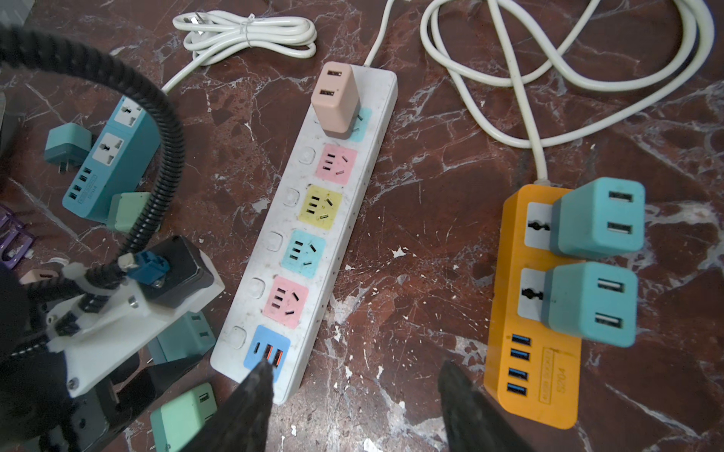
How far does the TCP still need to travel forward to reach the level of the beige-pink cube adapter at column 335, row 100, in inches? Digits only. 6.4
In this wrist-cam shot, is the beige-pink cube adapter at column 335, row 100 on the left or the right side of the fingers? left
